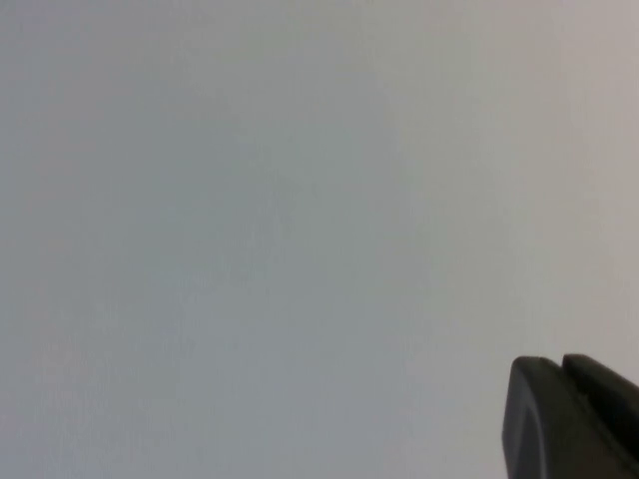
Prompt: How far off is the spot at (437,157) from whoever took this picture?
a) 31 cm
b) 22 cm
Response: a)

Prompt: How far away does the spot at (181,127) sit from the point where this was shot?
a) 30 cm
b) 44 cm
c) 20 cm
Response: a)

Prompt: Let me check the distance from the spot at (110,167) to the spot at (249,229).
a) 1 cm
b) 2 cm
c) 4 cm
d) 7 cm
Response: d)

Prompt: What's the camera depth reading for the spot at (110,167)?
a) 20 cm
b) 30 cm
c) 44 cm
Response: b)

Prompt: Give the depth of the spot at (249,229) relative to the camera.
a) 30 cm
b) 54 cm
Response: a)

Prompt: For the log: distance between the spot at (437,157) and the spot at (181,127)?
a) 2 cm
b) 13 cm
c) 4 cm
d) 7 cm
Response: b)

